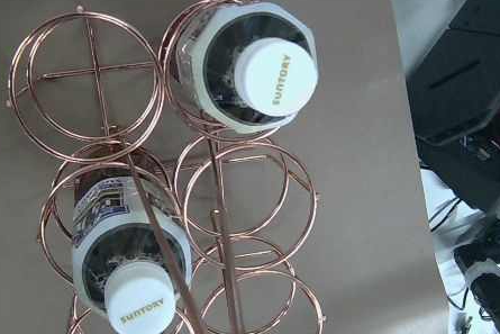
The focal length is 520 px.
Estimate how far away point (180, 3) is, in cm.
40.2
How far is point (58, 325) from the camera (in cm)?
47.3
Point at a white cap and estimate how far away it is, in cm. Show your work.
Location: (278, 72)
Edge pixels: (238, 58), (312, 94)
Size in the image = √((312 − 238)² + (94 − 58)²) = 82 px
Physical size ≈ 3.9 cm
Depth = focal length × physical size ÷ size in the image = 520 × 3.9 ÷ 82 = 24.7 cm
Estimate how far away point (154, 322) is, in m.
0.248
